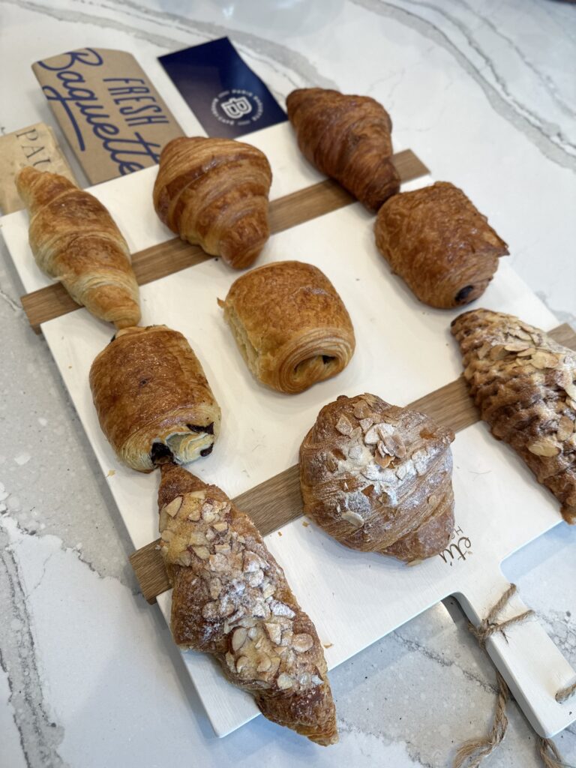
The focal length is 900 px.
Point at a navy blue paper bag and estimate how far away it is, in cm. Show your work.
Position in the image: (223, 90)
Opposite edges: (170, 53), (268, 125)
Span in the image = √((268 - 170)² + (125 - 53)²) = 122 px
Physical span ≈ 9.9 cm
Depth = focal length × physical span / span in the image = 900 × 9.9 / 122 = 73.0 cm
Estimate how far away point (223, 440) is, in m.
0.574
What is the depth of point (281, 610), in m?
0.505
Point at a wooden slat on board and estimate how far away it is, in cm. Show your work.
Position in the image: (193, 254)
Opposite edges: (27, 313), (420, 162)
Span in the image = √((420 - 27)² + (313 - 162)²) = 421 px
Physical span ≈ 29.9 cm
Depth = focal length × physical span / span in the image = 900 × 29.9 / 421 = 63.9 cm
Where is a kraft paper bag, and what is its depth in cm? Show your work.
Position in the image: (106, 109)
Opposite edges: (58, 56), (154, 163)
Span in the image = √((154 - 58)² + (163 - 56)²) = 144 px
Physical span ≈ 11.1 cm
Depth = focal length × physical span / span in the image = 900 × 11.1 / 144 = 69.4 cm
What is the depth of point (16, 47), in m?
0.758
